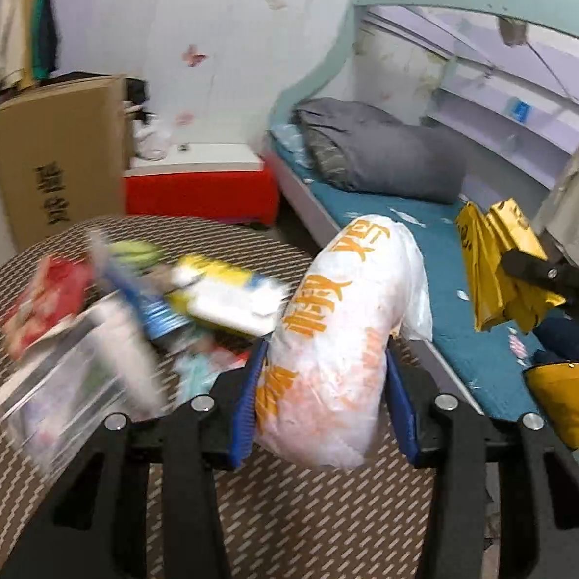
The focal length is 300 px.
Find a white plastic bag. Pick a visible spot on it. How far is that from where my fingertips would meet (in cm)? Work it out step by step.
Where the fingertips would meet: pixel (321, 347), depth ≈ 13.1 cm
White plastic bag: pixel (344, 334), depth ≈ 9.5 cm
Ahead = object depth − fingertip depth = 9.5 − 13.1 = -3.6 cm
Right of the fingertips ≈ 0.8 cm
Down from the fingertips ≈ -1.4 cm
Distance = √(ahead² + right² + down²) = √((-3.6)² + 0.8² + (-1.4)²) = 3.9 cm
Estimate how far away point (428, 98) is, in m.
1.846
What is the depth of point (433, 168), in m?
1.383
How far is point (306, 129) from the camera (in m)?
1.397
